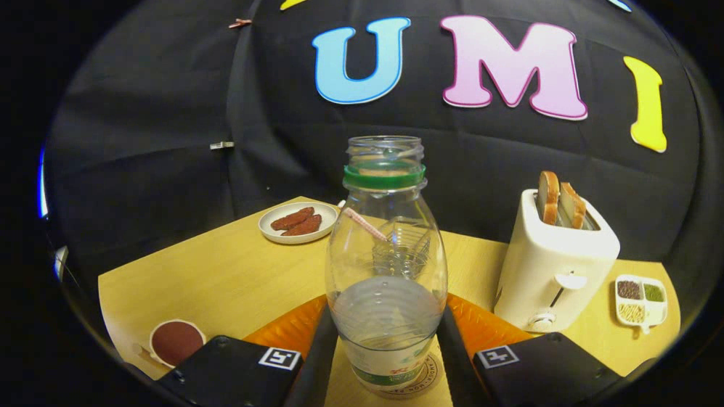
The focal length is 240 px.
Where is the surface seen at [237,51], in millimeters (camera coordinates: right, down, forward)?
(-630, -821, 791)

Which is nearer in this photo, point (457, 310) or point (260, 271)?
point (457, 310)

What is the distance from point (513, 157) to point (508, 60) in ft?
0.853

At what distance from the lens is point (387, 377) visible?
10.9cm

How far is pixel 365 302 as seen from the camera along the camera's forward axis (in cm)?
9.4

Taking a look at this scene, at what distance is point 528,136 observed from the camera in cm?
39.5

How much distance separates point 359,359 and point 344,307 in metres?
0.048

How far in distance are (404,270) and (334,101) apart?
2.171 feet

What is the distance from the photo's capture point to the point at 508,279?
228mm

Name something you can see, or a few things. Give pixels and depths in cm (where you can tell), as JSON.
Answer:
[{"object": "uncapped bottle", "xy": [386, 269], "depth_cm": 9.1}, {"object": "coaster", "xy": [419, 384]}]

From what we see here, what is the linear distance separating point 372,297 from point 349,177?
2.27 inches

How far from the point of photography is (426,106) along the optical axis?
1.626ft

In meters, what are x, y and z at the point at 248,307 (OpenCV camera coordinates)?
(-0.181, 0.185, 0.308)

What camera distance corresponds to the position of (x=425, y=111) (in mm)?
501

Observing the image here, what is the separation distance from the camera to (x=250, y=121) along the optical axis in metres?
0.891

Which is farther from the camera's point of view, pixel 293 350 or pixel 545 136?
pixel 545 136

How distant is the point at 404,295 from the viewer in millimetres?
92

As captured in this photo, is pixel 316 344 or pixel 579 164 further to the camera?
pixel 579 164
